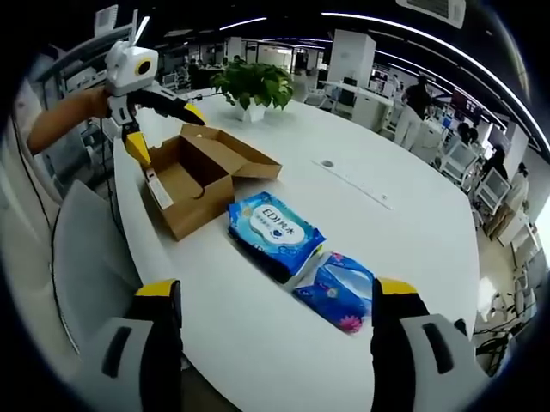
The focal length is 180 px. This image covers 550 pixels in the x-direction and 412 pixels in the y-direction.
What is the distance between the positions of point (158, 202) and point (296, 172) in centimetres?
36.9

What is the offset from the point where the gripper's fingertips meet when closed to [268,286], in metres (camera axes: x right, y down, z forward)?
(-0.024, 0.087, 0.157)

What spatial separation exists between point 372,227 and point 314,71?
6.106 metres

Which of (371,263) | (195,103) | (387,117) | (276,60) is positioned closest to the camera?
(371,263)

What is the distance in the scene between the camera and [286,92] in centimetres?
70.4

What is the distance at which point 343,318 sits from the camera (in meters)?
0.224

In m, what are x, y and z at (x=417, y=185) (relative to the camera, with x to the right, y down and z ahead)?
(0.546, -0.065, 0.542)

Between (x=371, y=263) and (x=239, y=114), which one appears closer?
(x=371, y=263)

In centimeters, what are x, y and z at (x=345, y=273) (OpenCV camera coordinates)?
(10.6, 10.7, 24.5)

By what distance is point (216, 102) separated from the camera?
1.057 m

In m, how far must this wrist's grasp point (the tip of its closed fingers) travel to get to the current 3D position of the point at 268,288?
0.180

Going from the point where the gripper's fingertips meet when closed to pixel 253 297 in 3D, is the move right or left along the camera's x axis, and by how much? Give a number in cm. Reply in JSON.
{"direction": "left", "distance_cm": 4.8}

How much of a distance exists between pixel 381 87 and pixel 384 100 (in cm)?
224.8

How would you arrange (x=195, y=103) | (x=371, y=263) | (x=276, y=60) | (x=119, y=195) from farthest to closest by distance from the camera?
(x=276, y=60), (x=195, y=103), (x=119, y=195), (x=371, y=263)

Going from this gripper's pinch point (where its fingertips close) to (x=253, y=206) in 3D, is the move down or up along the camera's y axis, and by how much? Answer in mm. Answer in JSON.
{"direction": "up", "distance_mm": 48}

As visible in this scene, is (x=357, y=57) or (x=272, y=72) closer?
(x=272, y=72)

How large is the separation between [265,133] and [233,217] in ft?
1.569

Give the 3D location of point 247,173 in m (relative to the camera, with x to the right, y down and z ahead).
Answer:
(-0.058, -0.060, 0.369)

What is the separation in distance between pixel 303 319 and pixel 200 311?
0.168 metres

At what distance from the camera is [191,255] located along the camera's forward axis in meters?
0.310

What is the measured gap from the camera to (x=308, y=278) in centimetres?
26.4

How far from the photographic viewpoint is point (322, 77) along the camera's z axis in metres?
4.605

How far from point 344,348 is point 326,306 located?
0.088 meters

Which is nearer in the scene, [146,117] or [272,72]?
[272,72]

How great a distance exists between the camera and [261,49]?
4.579 m

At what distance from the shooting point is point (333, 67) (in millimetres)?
4111

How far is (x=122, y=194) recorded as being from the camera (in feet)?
1.316
